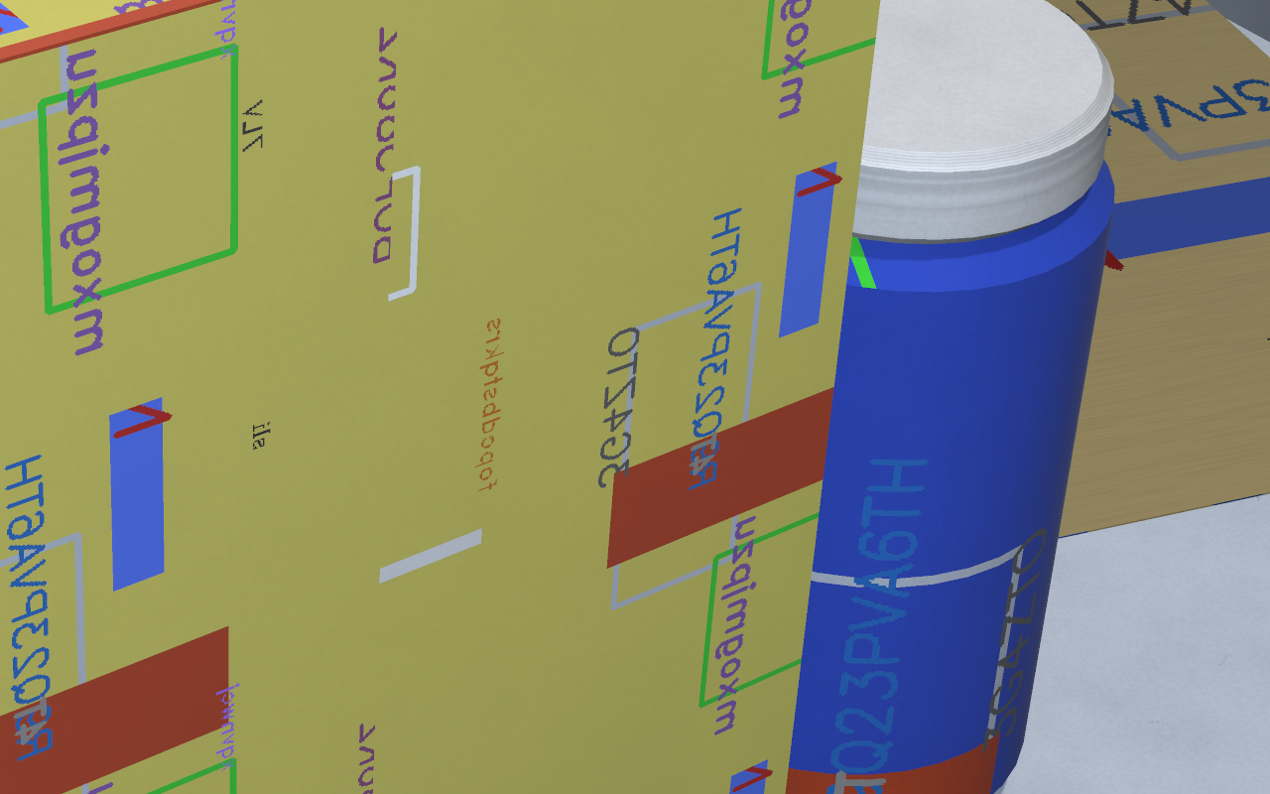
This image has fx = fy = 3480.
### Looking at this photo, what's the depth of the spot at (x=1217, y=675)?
23.6 inches

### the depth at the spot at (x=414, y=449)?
15.8 inches

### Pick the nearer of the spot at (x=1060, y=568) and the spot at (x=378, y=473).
The spot at (x=378, y=473)

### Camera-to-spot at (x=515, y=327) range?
15.9 inches

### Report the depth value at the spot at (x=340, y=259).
14.9 inches

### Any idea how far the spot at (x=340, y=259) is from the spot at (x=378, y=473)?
1.2 inches

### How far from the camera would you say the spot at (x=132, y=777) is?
15.7 inches

